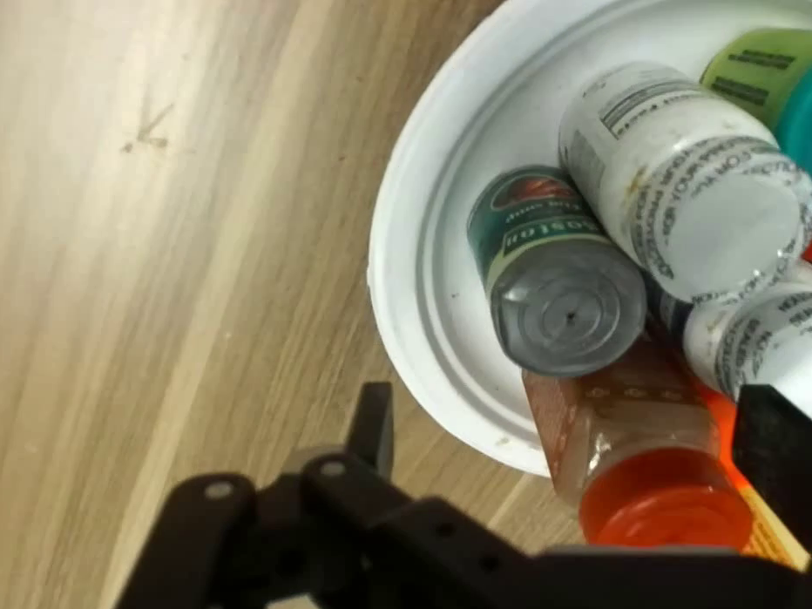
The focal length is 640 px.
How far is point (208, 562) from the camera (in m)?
0.090
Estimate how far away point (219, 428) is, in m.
0.277
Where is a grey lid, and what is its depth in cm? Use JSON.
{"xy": [569, 306], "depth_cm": 17.3}
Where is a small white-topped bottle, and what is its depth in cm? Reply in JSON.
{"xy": [800, 348], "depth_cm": 16.7}
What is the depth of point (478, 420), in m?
0.260
